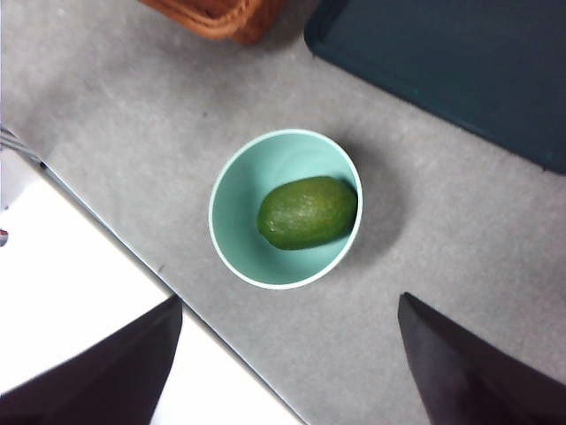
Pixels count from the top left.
fingertips to the wicker basket at [240, 19] along approach axis - 26.5 cm.
fingertips to the teal bowl at [281, 157] along approach axis - 21.6 cm.
fingertips to the avocado at [305, 212] along approach axis - 16.6 cm.
finger alignment to the wicker basket at [240, 19] - Left by 4.1 cm; up by 10.0 cm.
the avocado at [305, 212] lateral side - Right.
